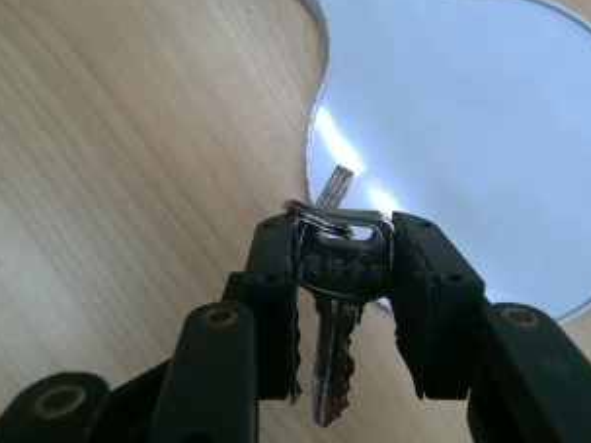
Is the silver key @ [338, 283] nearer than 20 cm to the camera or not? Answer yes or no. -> yes
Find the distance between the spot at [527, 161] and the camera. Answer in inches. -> It's roughly 7.9 in from the lens.
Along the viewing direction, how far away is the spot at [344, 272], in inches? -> It's roughly 3.8 in from the lens.
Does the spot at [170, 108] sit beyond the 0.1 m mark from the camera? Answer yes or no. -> yes
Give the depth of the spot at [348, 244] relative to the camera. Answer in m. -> 0.097 m, roughly.
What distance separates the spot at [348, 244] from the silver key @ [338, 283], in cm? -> Best guess: 0.9 cm.
